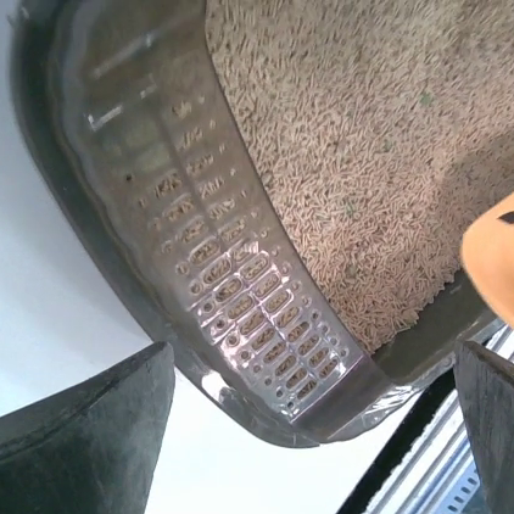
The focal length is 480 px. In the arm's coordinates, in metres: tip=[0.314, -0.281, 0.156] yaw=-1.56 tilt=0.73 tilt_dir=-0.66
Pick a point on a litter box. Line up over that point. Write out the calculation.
Litter box: pixel (256, 335)
Going straight down, the gripper lands at: (240, 294)
Error right in the image ≈ 0.007 m
Error up in the image ≈ -0.022 m
Image right, in the arm's axes = (cos(yaw), sin(yaw)) = (cos(-1.56), sin(-1.56)) = (0.011, -1.000)
Image up, in the arm's axes = (-sin(yaw), cos(yaw)) = (1.000, 0.011)
Move = error right × image right + error up × image up = 0.007 × (0.011, -1.000) + (-0.022) × (1.000, 0.011) = (-0.022, -0.007) m
Target = tip + move = (0.314, -0.281) + (-0.022, -0.007) = (0.292, -0.288) m
Distance to move = √((-0.022)² + (-0.007)²) = 0.023 m
Already lined up (within 0.02 m)? 0.023 ≥ 0.02, so no
